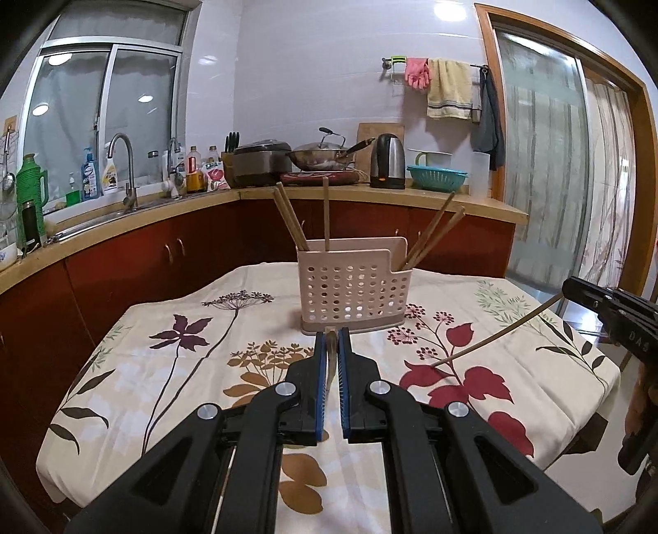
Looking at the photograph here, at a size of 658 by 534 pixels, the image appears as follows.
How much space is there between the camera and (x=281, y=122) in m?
1.381

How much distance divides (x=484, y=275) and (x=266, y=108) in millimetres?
1601

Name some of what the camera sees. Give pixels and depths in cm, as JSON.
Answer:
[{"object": "floral cloth", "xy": [185, 362], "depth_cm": 32.9}, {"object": "sink tap", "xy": [131, 172], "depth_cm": 83.4}, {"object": "kettle", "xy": [389, 160], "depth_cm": 88.0}, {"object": "wok", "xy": [324, 158], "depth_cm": 102.8}, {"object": "teal colander", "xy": [435, 177], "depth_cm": 94.6}, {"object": "pink perforated utensil holder", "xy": [354, 285], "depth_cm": 38.2}]

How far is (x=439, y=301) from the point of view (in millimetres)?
509

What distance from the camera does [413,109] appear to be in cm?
107.6

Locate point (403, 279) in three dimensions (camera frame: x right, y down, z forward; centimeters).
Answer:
(11.9, 0.6, 40.1)

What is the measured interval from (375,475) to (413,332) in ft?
0.870

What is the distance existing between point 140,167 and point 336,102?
122.6 cm

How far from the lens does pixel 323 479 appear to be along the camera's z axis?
18.8 centimetres

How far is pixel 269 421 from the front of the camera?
61 mm

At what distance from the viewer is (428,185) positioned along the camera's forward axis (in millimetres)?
1003

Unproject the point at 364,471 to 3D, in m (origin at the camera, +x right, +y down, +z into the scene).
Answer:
(0.034, 0.196, 0.195)

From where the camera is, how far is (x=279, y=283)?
62.3 cm

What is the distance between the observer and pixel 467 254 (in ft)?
2.499

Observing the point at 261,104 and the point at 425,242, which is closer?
the point at 425,242

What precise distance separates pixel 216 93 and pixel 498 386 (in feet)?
6.591

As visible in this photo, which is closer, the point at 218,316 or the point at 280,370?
the point at 280,370

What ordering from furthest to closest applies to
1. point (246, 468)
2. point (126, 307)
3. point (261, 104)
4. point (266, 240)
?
point (261, 104) > point (266, 240) > point (126, 307) > point (246, 468)
